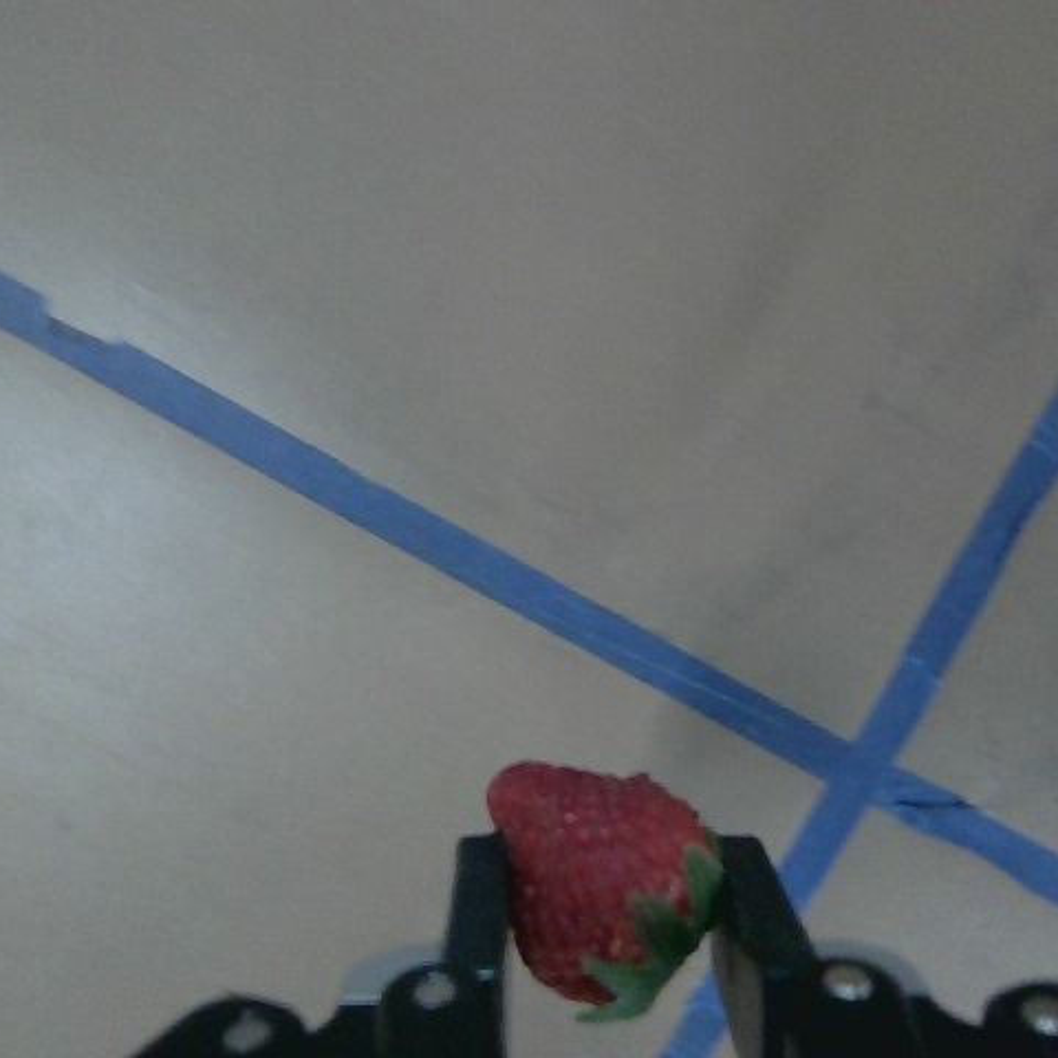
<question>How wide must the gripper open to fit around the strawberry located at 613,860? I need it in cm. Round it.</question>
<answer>3</answer>
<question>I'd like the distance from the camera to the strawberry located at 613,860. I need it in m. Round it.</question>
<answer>0.14</answer>
